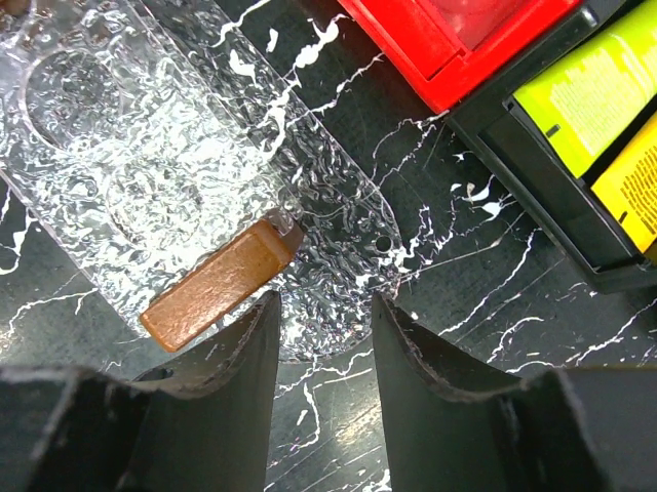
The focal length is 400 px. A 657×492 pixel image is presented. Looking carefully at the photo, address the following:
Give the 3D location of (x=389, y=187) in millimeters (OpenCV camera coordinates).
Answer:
(31, -34, 218)

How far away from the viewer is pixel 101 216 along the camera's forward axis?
0.216 m

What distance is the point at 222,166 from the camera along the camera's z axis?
0.213 m

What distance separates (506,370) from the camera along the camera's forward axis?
0.235 m

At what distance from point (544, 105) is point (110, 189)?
215 mm

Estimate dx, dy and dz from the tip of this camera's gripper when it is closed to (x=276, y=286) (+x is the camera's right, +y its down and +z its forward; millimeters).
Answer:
(-29, 1, 75)

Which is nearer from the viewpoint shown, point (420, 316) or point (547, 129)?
point (547, 129)

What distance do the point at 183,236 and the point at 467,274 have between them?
15.9cm

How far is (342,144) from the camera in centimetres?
21.4

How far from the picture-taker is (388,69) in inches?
8.21

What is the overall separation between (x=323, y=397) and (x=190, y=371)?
6.78 inches

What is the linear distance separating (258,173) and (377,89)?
77 millimetres

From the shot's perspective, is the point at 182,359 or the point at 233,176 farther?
the point at 233,176

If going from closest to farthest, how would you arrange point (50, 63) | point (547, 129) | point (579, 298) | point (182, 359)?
point (182, 359) → point (547, 129) → point (50, 63) → point (579, 298)

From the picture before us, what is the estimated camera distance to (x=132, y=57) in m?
0.204

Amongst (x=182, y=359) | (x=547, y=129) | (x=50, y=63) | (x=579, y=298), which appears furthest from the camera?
(x=579, y=298)

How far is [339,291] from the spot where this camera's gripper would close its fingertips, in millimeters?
76

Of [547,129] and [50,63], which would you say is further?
[50,63]

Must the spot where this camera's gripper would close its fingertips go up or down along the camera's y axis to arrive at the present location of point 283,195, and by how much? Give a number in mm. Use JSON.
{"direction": "up", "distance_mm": 49}

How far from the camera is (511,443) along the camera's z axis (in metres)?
0.044

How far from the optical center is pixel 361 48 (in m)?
0.207

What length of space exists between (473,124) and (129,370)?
226mm

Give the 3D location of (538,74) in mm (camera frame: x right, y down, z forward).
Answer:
(87, -74, 168)

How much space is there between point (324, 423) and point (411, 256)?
0.112m

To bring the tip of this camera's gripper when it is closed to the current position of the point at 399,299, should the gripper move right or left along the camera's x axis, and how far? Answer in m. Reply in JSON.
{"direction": "right", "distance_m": 0.040}

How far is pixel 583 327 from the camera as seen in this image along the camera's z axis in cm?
23.2

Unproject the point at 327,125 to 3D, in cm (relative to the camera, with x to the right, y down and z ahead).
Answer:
(-0.2, -6.6, 21.2)
